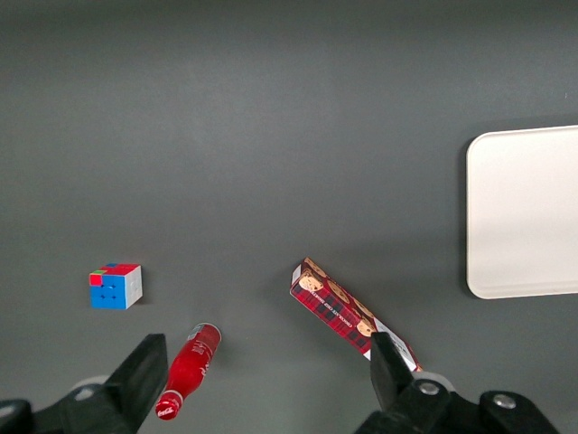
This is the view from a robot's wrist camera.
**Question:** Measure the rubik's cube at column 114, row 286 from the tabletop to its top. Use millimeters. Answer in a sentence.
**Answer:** The rubik's cube at column 114, row 286 stands 58mm high.

